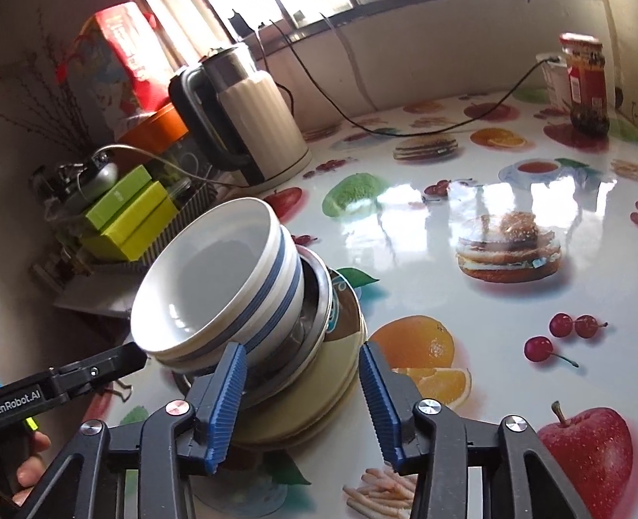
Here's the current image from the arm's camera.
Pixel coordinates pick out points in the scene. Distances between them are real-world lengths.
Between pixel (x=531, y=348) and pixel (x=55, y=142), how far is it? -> 108.2 centimetres.
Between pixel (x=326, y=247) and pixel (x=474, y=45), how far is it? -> 48.3 centimetres.
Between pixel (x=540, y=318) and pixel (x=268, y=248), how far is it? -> 18.0 centimetres.
